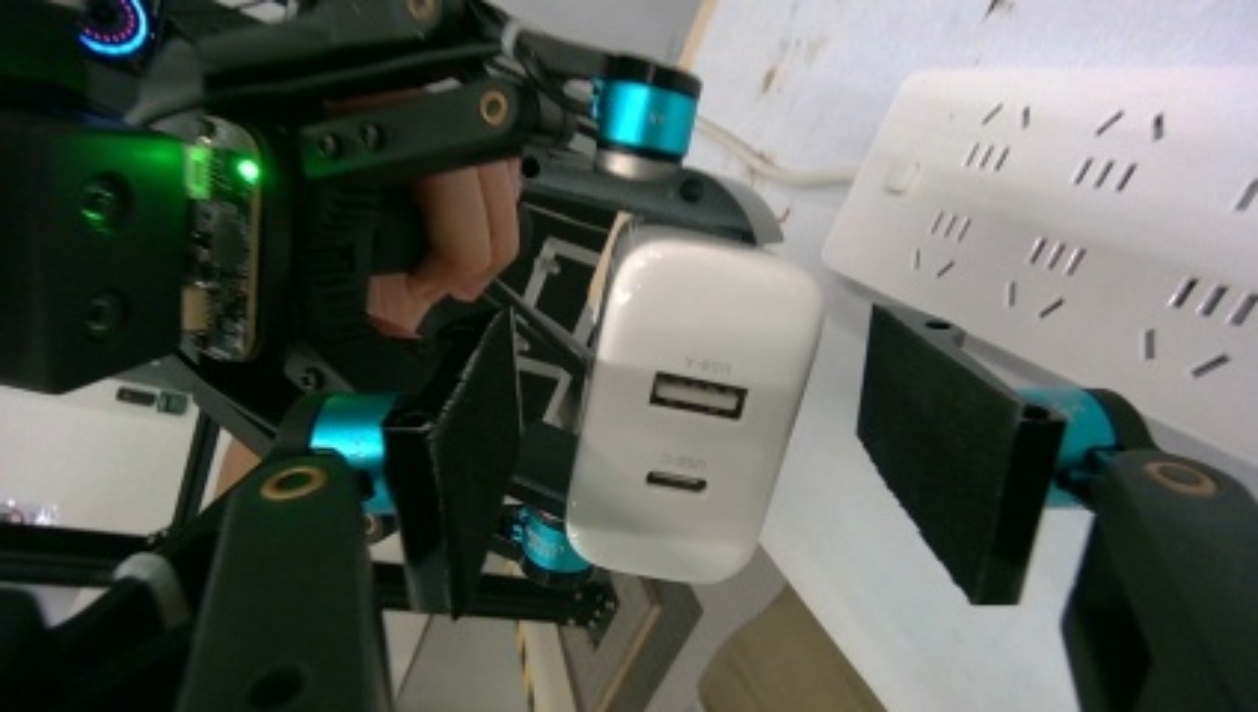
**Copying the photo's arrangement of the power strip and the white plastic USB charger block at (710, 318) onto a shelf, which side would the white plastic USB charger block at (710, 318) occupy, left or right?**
left

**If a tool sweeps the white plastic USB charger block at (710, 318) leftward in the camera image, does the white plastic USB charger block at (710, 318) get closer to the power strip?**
no

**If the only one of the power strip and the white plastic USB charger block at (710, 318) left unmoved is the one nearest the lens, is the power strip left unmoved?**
no

